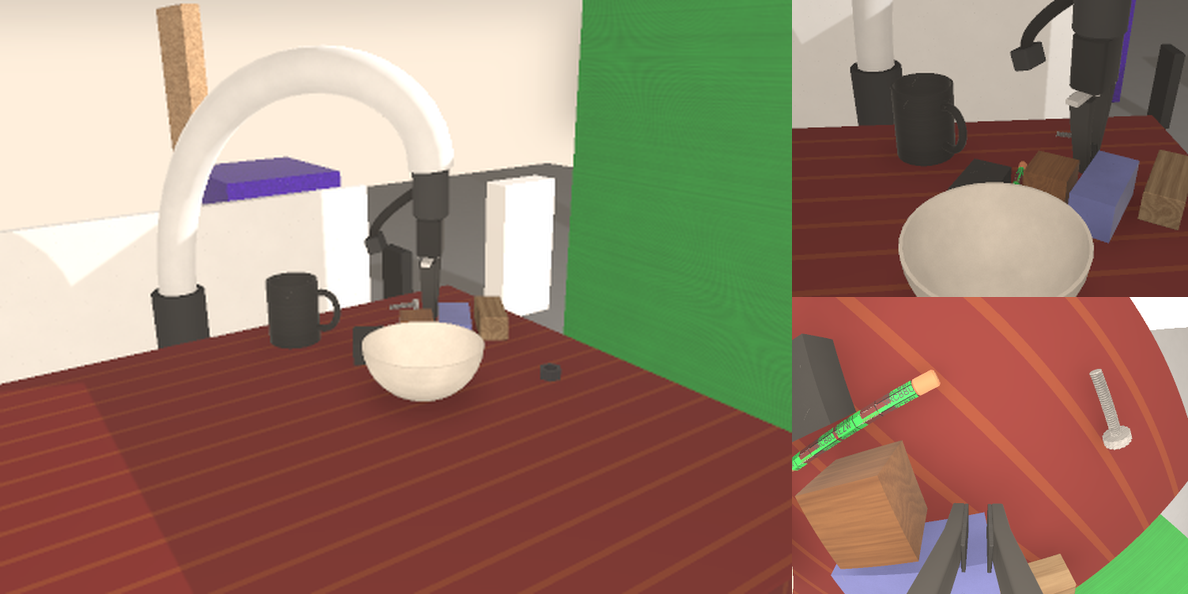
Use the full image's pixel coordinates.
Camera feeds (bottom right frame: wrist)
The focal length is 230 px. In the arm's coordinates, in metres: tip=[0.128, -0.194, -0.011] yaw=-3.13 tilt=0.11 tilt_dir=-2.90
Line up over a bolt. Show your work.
Bolt: pixel (1115, 432)
Spot straight below the gripper: (974, 497)
Offset right in the picture ≈ 0.085 m
Offset up in the picture ≈ 0.044 m
Picture right, in the arm's axes = (cos(yaw), sin(yaw)) = (cos(-3.13), sin(-3.13)) = (-1.000, -0.012)
Picture up, in the arm's axes = (-sin(yaw), cos(yaw)) = (0.012, -1.000)
Move = offset right × picture right + offset up × picture up = 0.085 × (-1.000, -0.012) + 0.044 × (0.012, -1.000) = (-0.084, -0.045) m
Target = tip + move = (0.128, -0.194) + (-0.084, -0.045) = (0.044, -0.239) m
Length of the move = √((-0.084)² + (-0.045)²) = 0.095 m
Lined up before moving (within 0.02 m)? 0.095 ≥ 0.02, so no
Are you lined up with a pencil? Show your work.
Pencil: pixel (864, 418)
Spot straight below the gripper: (974, 497)
Offset right in the picture ≈ -0.058 m
Offset up in the picture ≈ 0.054 m
Picture right, in the arm's axes = (cos(yaw), sin(yaw)) = (cos(-3.13), sin(-3.13)) = (-1.000, -0.012)
Picture up, in the arm's axes = (-sin(yaw), cos(yaw)) = (0.012, -1.000)
Move = offset right × picture right + offset up × picture up = -0.058 × (-1.000, -0.012) + 0.054 × (0.012, -1.000) = (0.059, -0.053) m
Target = tip + move = (0.128, -0.194) + (0.059, -0.053) = (0.187, -0.247) m
Length of the move = √(0.059² + (-0.053)²) = 0.079 m
Lined up (within 0.02 m)? 0.079 ≥ 0.02, so no
